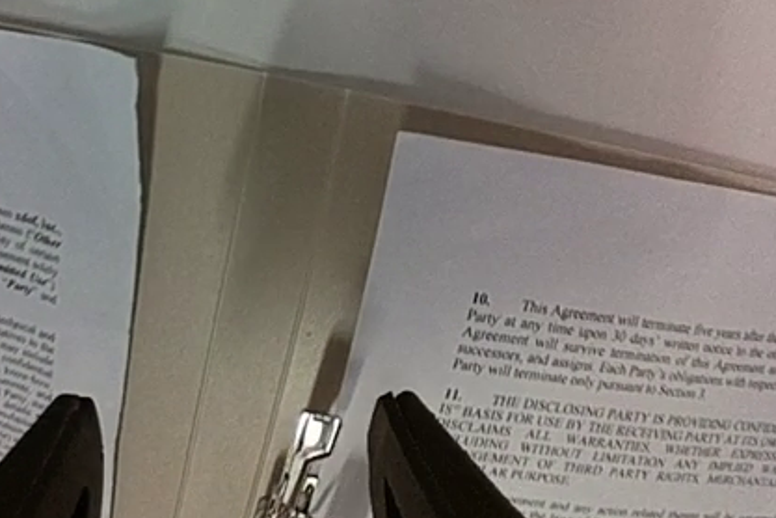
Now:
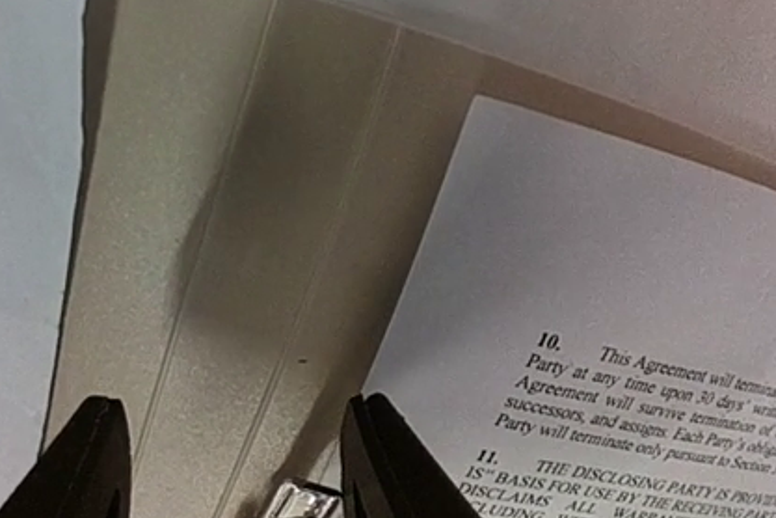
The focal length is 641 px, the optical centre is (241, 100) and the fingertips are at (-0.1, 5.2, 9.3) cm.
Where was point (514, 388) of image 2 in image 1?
[461, 337]
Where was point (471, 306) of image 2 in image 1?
[419, 279]
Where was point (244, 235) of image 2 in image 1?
[257, 247]
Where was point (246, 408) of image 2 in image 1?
[272, 375]
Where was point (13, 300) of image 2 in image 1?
[94, 317]
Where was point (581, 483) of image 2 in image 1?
[533, 413]
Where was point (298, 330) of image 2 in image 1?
[303, 312]
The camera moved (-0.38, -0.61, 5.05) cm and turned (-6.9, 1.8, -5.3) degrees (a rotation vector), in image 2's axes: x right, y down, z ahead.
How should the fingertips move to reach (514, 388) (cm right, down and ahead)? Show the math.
Same point in image 1: (461, 337)
Lens distortion: too large to triangulate
Estimated depth ≈ 9.8 cm
Right of the camera ≈ 4.8 cm
Down from the camera ≈ 5.1 cm
Offset = (right, down, depth) − fingertips = (4.8, 5.1, 9.8) − (-0.1, 5.2, 9.3) = (4.9, -0.1, 0.5) cm
Between the fingers? maybe
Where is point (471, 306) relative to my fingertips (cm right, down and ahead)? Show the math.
Same point in image 1: (419, 279)
Lens distortion: noticeable, but triangulation still works here
Corrected for the turn = (419, 279) rotated by (6.9, -1.8, 5.3) degrees = (380, 211)
Parallax in y = 211 − 306 = -95 px
Pixels from centre = 211 − 100 = 111 px
Depth = (focal length × move down − pixels from centre × move ahead) / parallax = (641 × (-0.61) − 111 × 5.05) / (-95) = (-391.01 − 560.55) / (-95) = -951.56 / (-95) = 10.0 cm
Right of the camera ≈ 3.9 cm
Down from the camera ≈ 3.5 cm
Offset = (right, down, depth) − fingertips = (3.9, 3.5, 10.0) − (-0.1, 5.2, 9.3) = (4.0, -1.7, 0.7) cm
Between the fingers? maybe
